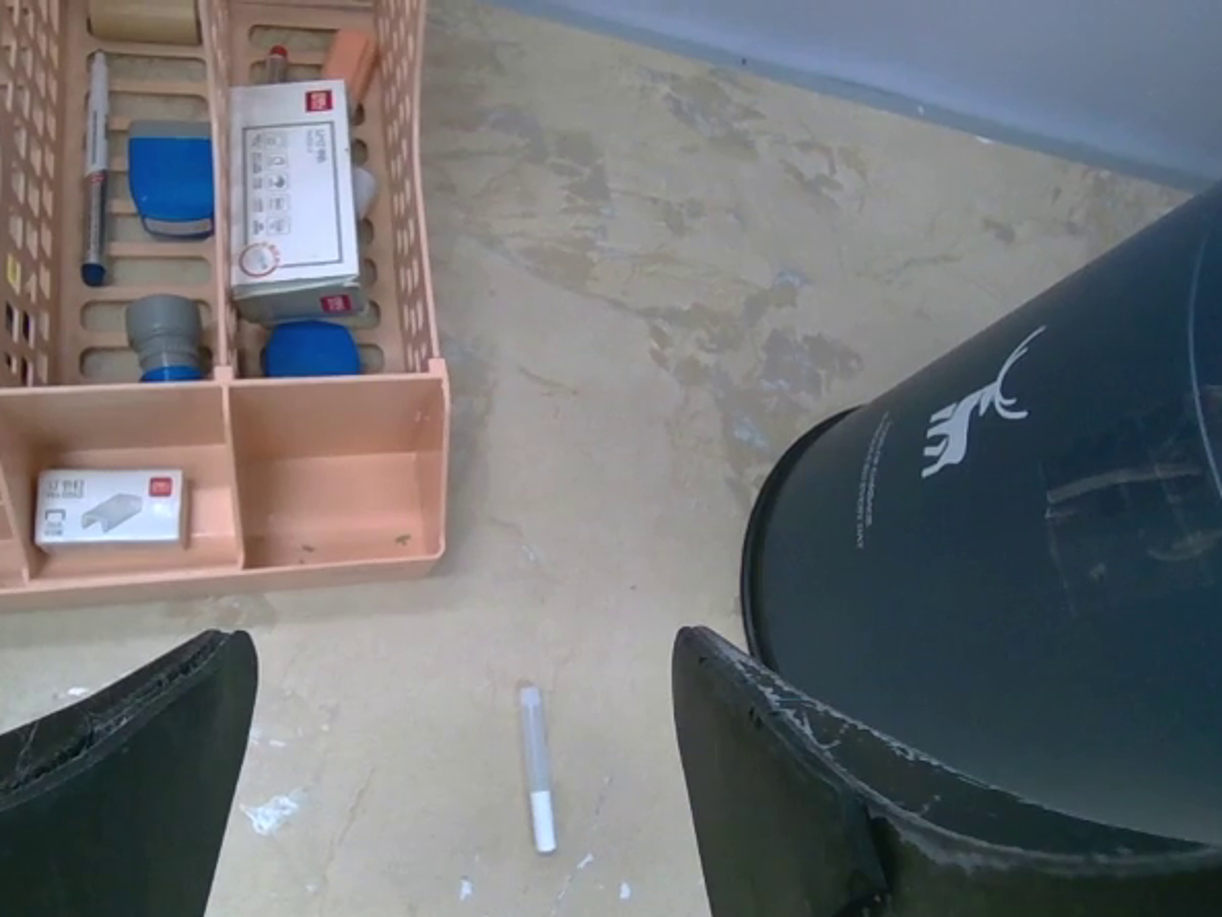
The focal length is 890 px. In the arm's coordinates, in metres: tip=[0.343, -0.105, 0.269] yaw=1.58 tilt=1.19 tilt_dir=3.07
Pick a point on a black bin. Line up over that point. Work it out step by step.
Black bin: at (1054, 557)
Going straight down, the gripper lands at: (359, 751)
Offset right in the image ~ 0.192 m
Offset up in the image ~ 0.047 m
Image right, in the arm's axes = (cos(yaw), sin(yaw)) = (cos(1.58), sin(1.58)) = (-0.009, 1.000)
Image up, in the arm's axes = (-sin(yaw), cos(yaw)) = (-1.000, -0.009)
Move = offset right * image right + offset up * image up = 0.192 * (-0.009, 1.000) + 0.047 * (-1.000, -0.009) = (-0.049, 0.192) m
Goal = tip + move = (0.343, -0.105) + (-0.049, 0.192) = (0.294, 0.087) m
Distance to move = sqrt((-0.049)**2 + 0.192**2) = 0.198 m
Lined up before moving (within 0.02 m)? 0.198 >= 0.02, so no
